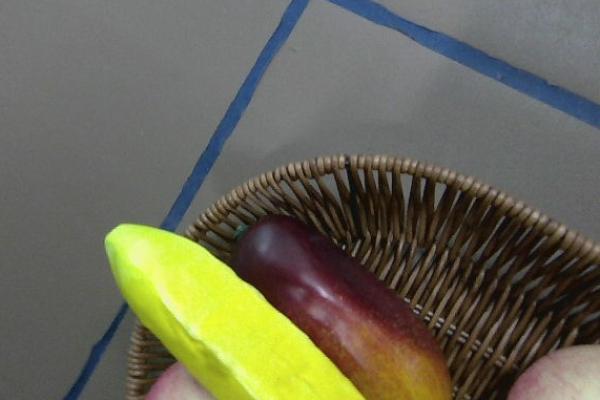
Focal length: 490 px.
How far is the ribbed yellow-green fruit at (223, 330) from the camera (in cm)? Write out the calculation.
Actual span ~ 3.7 cm
Opposite edges: (188, 369), (258, 292)
Span in pixels = sqrt((258 - 188)**2 + (369 - 292)**2) = 104 px
Distance = focal length * actual span / span in pixels = 490 * 3.7 / 104 = 17.4 cm
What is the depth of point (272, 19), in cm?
28.2
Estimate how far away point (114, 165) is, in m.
0.309
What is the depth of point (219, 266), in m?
0.189
